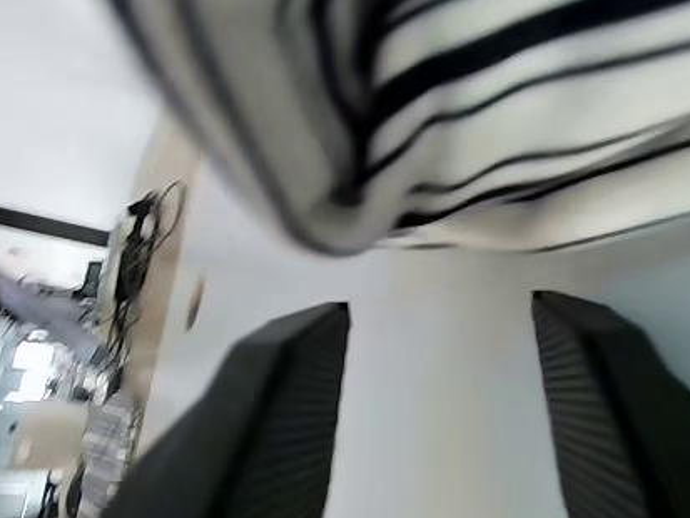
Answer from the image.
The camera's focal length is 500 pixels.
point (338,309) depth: 8.7 centimeters.
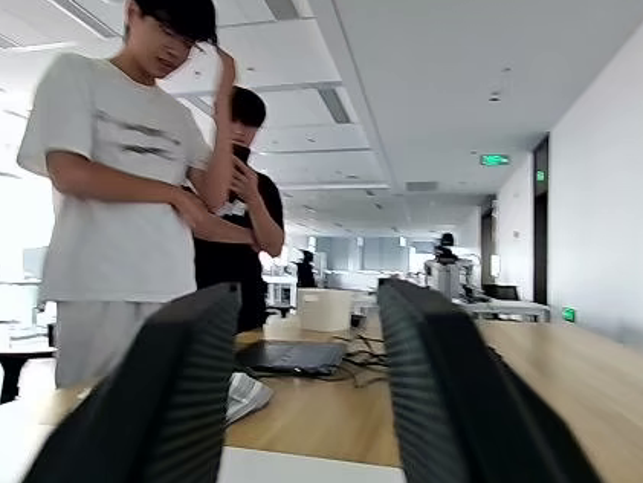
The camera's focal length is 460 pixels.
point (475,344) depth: 7.0 centimeters.
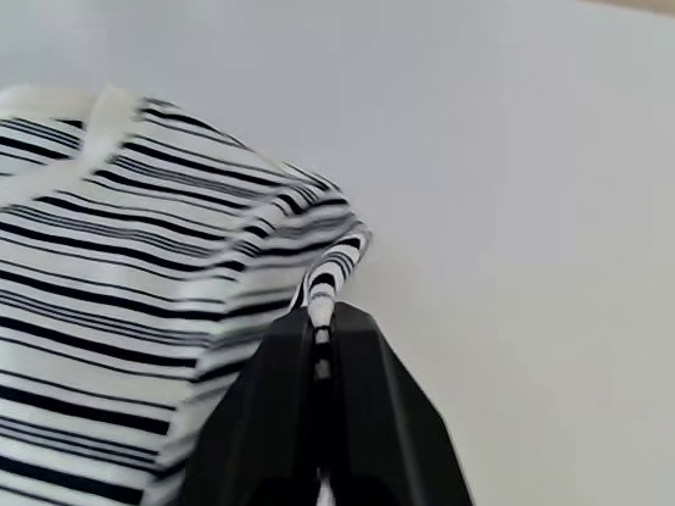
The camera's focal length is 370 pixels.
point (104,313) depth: 11.2 centimeters.
